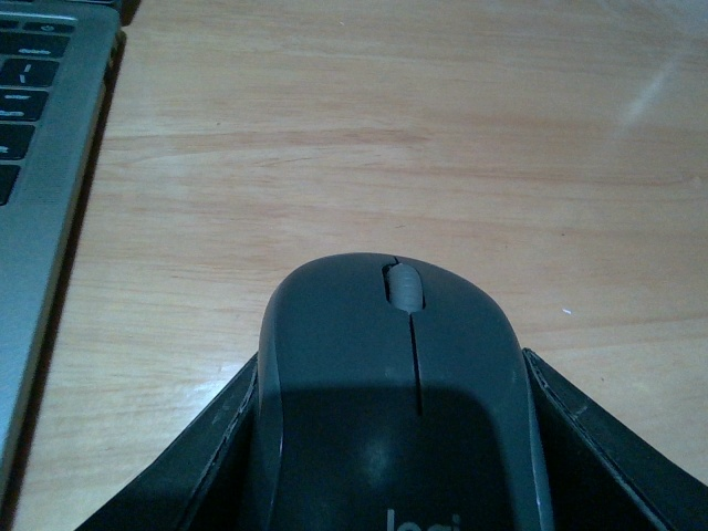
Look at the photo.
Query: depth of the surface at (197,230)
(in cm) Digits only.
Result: 14.6
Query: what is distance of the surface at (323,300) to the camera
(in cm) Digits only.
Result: 9.2
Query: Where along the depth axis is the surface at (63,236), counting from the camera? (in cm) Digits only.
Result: 12.5
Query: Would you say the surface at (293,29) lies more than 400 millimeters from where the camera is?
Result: no
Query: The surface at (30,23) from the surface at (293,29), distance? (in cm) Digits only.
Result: 11.8
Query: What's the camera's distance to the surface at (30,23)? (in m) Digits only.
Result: 0.180
